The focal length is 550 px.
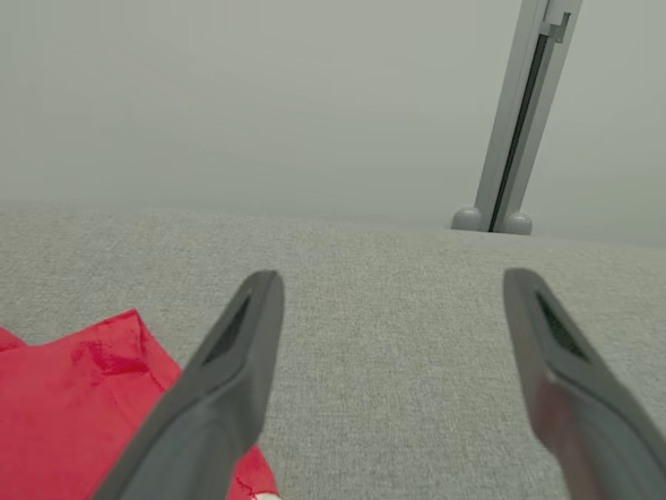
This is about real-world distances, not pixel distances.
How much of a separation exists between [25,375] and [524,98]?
2.046 feet

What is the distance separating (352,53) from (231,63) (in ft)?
0.460

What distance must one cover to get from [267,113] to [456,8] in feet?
0.833

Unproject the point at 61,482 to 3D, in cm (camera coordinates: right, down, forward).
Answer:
(-9.0, 7.7, 19.6)

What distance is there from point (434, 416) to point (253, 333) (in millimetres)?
171

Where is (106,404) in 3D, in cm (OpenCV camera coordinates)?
(-8.7, 6.0, 22.8)

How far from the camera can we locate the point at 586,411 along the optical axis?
68 mm

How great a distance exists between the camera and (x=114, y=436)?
0.697 ft

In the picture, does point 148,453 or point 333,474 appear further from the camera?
point 333,474

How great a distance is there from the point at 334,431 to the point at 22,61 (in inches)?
24.76

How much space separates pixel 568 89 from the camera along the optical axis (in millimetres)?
658

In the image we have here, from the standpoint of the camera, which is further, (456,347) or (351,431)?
(456,347)

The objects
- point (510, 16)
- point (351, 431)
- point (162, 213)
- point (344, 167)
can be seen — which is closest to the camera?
point (351, 431)

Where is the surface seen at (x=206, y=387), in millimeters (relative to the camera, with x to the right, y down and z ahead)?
(-17, 19, 80)

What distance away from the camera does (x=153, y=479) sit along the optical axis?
0.069 metres

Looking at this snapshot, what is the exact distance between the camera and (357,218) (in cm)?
75.5

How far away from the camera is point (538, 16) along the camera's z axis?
61.6cm

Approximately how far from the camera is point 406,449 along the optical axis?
22.3cm

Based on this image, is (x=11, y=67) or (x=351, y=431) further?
(x=11, y=67)

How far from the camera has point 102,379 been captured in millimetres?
243

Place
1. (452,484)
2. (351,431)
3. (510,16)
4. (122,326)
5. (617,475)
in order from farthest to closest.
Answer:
(510,16)
(122,326)
(351,431)
(452,484)
(617,475)

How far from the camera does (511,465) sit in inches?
8.59

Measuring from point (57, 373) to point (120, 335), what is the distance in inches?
1.14
